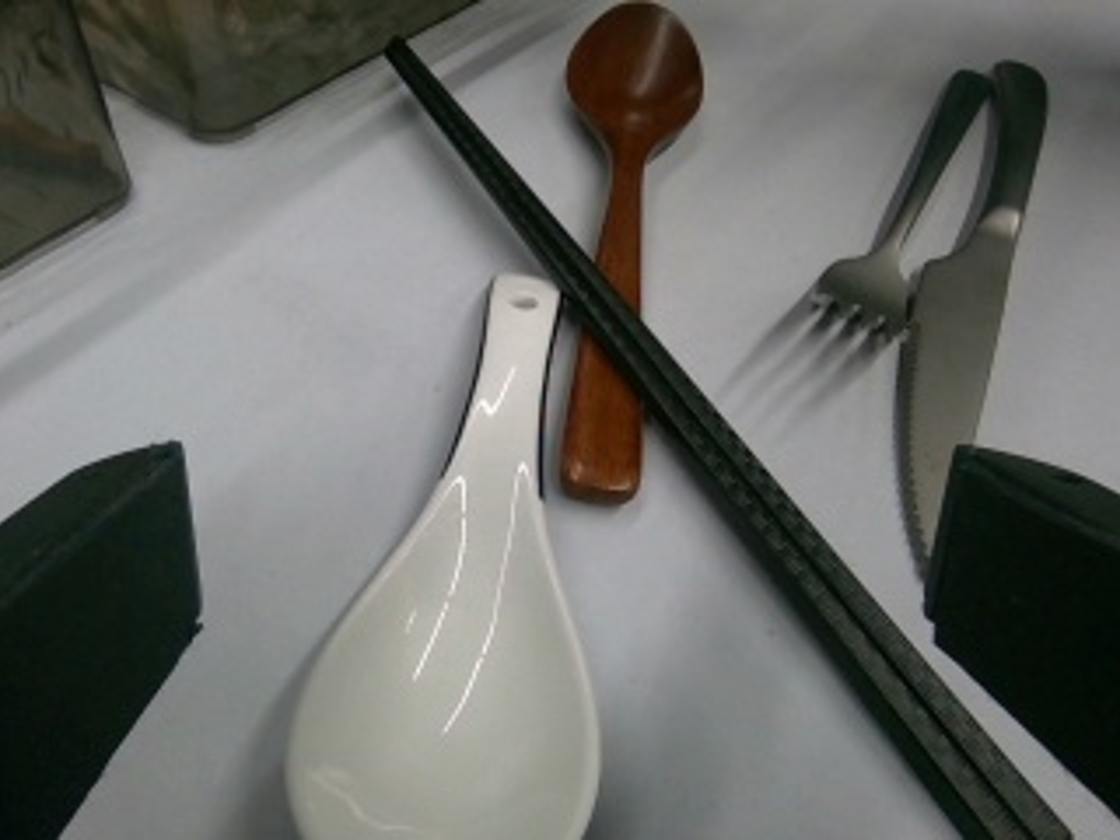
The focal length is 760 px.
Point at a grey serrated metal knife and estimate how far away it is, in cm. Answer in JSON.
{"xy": [950, 344], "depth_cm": 18.2}
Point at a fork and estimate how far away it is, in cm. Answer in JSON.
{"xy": [862, 288], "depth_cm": 19.2}
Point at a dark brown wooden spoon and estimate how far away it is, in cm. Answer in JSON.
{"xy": [635, 78], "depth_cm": 22.3}
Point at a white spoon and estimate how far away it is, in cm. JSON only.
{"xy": [446, 726], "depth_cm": 10.7}
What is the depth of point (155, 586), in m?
0.078
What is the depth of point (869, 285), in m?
0.194
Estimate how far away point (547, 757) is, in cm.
10.6
